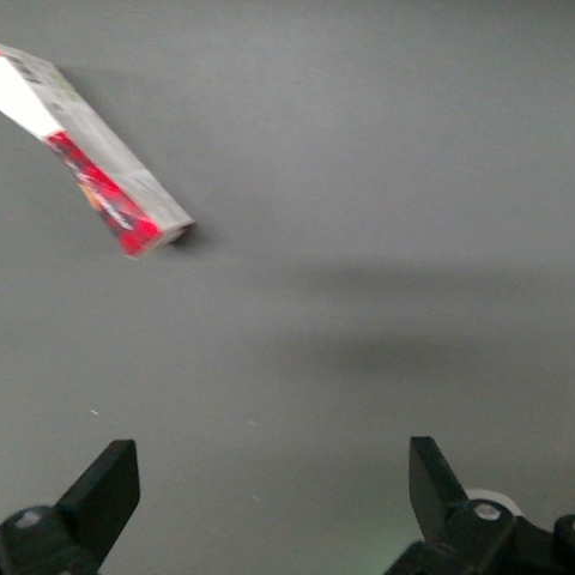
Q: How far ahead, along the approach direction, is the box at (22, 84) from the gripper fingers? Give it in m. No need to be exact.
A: 0.26 m
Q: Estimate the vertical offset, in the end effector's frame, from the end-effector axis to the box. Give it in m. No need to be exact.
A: 0.19 m up
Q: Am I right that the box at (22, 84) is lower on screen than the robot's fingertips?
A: no
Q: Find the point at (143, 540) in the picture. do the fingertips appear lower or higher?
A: higher
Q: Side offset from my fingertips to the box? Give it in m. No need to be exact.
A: 0.22 m left
